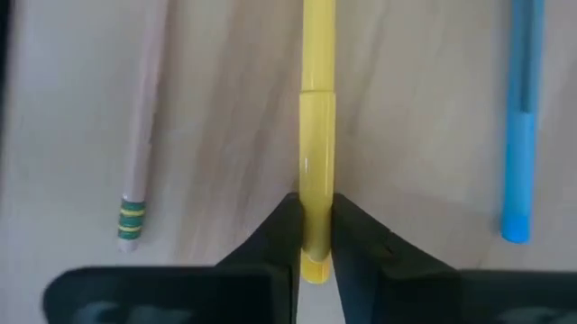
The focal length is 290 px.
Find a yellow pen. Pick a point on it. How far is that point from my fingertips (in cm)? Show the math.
Where the fingertips would meet: pixel (315, 211), depth ≈ 10.9 cm
Yellow pen: pixel (315, 107), depth ≈ 8.7 cm
Forward = object depth − fingertip depth = 8.7 − 10.9 = -2.2 cm
Right of the fingertips ≈ -0.2 cm
Down from the fingertips ≈ -3.5 cm
Distance = √(forward² + right² + down²) = √((-2.2)² + (-0.2)² + (-3.5)²) = 4.1 cm
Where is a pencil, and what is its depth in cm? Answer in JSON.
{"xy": [144, 117], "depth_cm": 9.6}
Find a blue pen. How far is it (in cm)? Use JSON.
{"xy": [522, 117], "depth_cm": 8.8}
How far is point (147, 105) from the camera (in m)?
0.095
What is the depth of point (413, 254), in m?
0.063
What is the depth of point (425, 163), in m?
0.100
